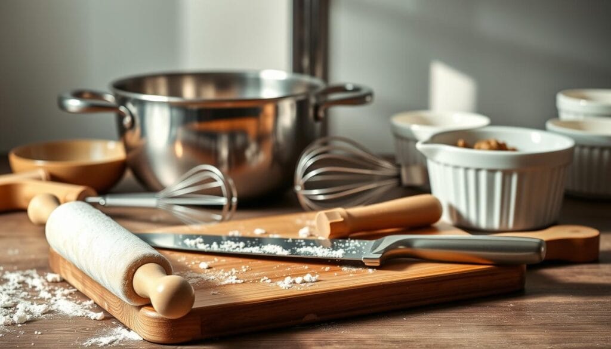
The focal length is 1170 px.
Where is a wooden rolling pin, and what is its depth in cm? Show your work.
Position in the image: (111, 256)
Endpoints: (32, 200), (190, 309)
Size in pixels = √((190 - 32)² + (309 - 200)²) = 192 px
True size ≈ 14.6 cm
Distance = focal length × true size / size in pixels = 1170 × 14.6 / 192 = 89.0 cm
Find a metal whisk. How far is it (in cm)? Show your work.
Position in the image: (185, 197)
Endpoints: (86, 201), (236, 195)
Size in pixels = √((236 - 86)² + (201 - 195)²) = 150 px
True size ≈ 14.7 cm
Distance = focal length × true size / size in pixels = 1170 × 14.7 / 150 = 114.7 cm
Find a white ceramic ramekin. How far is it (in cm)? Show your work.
Position in the image: (499, 177)
Endpoints: (429, 175), (565, 179)
Size in pixels = √((565 - 429)² + (179 - 175)²) = 136 px
True size ≈ 12.3 cm
Distance = focal length × true size / size in pixels = 1170 × 12.3 / 136 = 105.8 cm
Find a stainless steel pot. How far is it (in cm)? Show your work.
Position in the image: (217, 122)
Endpoints: (62, 109), (371, 99)
Size in pixels = √((371 - 62)² + (109 - 99)²) = 309 px
True size ≈ 30.4 cm
Distance = focal length × true size / size in pixels = 1170 × 30.4 / 309 = 115.1 cm
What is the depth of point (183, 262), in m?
0.96
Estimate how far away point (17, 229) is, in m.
1.12
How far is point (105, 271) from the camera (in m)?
0.88
